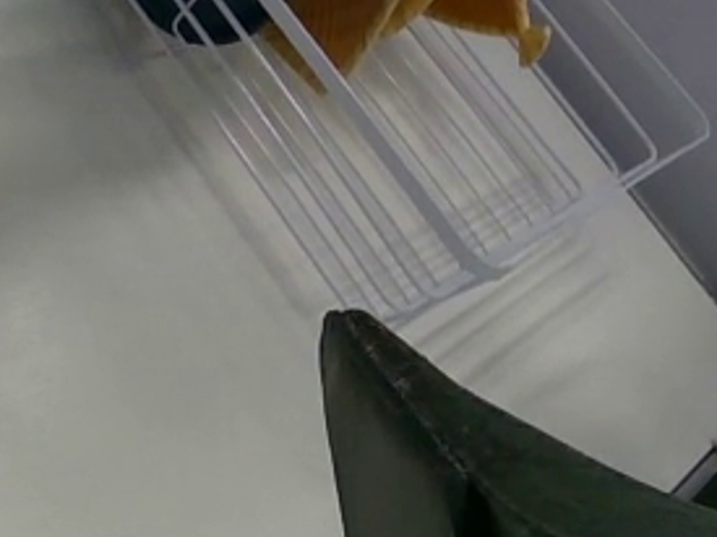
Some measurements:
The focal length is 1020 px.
Taking depth into account, the spot at pixel (183, 74) and the spot at pixel (335, 522) are 273 millimetres apart.
The Euclidean distance from the spot at pixel (587, 303) to the spot at pixel (580, 97) measures 246 millimetres.
As the crow flies, the spot at pixel (202, 162) to the spot at pixel (533, 256) is 254 millimetres.
